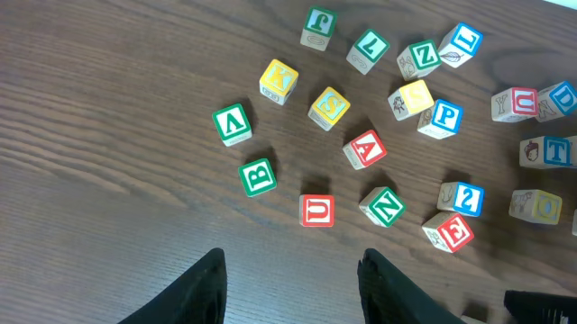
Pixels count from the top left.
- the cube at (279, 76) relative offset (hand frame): 11 millimeters left, 20 millimeters up and 232 millimeters forward
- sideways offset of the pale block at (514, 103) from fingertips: 242 millimeters right
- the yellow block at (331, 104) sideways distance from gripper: 41 millimeters right
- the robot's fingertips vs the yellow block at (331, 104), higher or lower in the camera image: lower
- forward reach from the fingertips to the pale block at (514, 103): 240 millimeters
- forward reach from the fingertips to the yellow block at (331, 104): 220 millimeters
